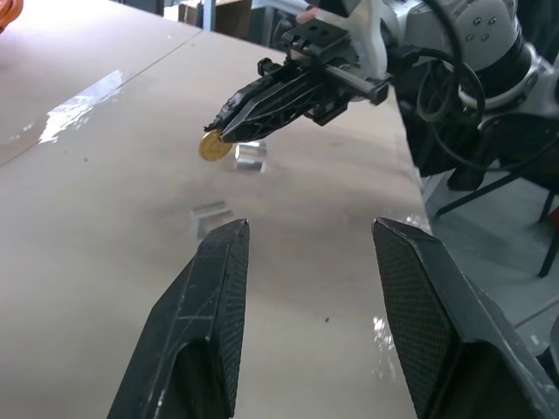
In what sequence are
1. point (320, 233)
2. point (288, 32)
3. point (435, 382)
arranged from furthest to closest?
point (320, 233) → point (288, 32) → point (435, 382)

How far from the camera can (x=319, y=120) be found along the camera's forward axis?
9.55 inches

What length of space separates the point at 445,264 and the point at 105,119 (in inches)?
14.44

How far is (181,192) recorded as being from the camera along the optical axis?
296 mm

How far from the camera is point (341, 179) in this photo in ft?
1.21

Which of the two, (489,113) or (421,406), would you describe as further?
(489,113)

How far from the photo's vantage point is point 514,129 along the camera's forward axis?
0.31m

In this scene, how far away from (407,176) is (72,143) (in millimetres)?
350

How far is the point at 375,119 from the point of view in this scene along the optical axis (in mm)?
509

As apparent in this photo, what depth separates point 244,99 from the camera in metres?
0.22

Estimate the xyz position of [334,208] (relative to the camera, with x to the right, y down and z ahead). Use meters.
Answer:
(0.051, -0.002, 0.328)

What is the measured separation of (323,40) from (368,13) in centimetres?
3.2

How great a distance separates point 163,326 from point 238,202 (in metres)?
0.25

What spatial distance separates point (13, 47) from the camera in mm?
406

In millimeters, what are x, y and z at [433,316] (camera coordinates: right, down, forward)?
(28, 20, 64)

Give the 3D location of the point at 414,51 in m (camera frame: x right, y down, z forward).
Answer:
(0.095, -0.113, 0.243)

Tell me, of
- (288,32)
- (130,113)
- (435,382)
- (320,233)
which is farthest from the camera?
(130,113)

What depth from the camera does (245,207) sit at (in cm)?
30.2

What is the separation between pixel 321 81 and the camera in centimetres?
22.6

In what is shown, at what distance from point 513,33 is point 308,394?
0.29 m

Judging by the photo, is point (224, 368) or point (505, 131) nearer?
point (224, 368)

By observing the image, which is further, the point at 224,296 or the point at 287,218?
the point at 287,218

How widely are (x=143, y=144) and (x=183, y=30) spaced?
37.8 cm
